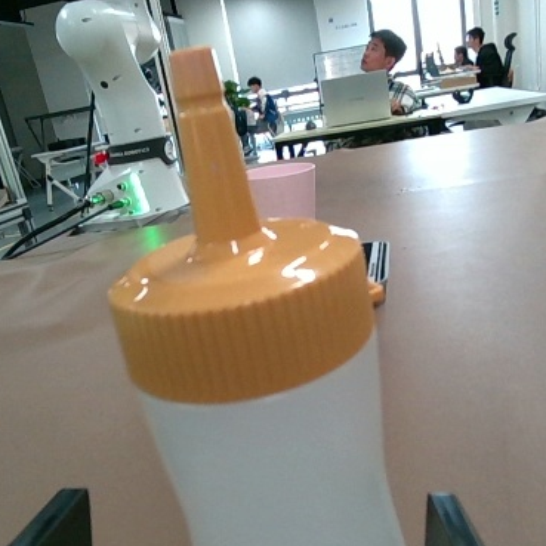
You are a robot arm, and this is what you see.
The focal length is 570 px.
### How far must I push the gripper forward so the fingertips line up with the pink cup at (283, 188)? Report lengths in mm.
Around 361 millimetres forward.

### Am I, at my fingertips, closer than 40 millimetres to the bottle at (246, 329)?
no

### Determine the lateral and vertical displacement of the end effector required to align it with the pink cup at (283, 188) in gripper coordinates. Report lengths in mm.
Move the gripper 1 millimetre left and 114 millimetres up.

